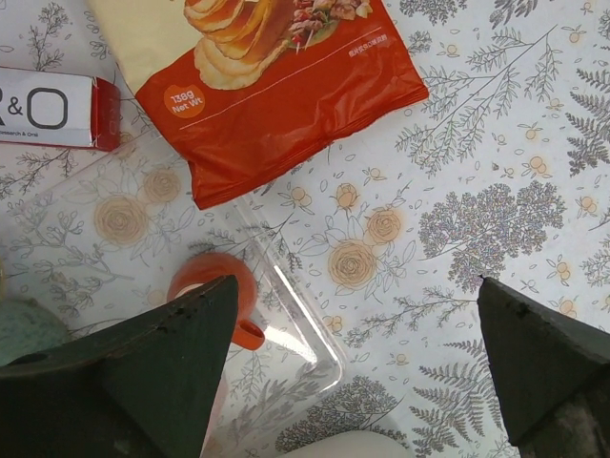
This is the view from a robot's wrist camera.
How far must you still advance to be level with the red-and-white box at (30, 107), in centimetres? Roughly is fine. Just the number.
15
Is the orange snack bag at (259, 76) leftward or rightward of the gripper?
left
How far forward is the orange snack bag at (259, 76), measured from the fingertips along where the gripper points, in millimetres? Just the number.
193
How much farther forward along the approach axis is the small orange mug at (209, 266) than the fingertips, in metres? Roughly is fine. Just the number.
0.09
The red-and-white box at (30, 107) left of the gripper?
Yes
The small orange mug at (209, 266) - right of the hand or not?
No
